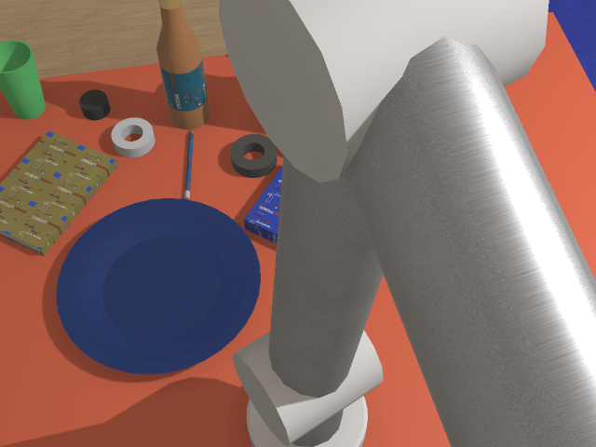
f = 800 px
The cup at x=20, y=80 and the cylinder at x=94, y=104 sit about 0.110 meters from each other.
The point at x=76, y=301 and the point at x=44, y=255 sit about 0.098 meters from each other.
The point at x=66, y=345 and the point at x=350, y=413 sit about 0.363 meters from each other.
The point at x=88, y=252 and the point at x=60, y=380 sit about 0.175 meters from each other.
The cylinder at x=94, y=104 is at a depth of 1.191 meters.
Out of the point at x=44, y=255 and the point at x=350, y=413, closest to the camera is the point at x=350, y=413.
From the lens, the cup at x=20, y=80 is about 1.133 meters away.
